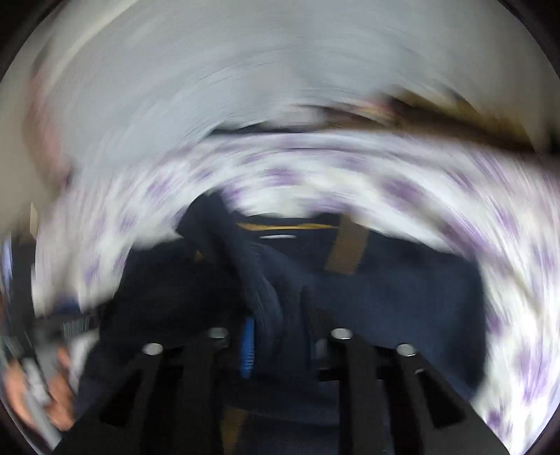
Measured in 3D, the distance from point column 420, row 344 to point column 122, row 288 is 0.304 m.
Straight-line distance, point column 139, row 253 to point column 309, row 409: 0.269 m.
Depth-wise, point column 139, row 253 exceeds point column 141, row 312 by 0.070 m.
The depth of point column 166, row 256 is 0.238 m.
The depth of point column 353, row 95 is 0.370 m.
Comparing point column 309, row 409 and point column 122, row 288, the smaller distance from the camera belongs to point column 309, row 409.
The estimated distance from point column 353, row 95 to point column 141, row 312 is 0.517 m.
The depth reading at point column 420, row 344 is 0.115 m.
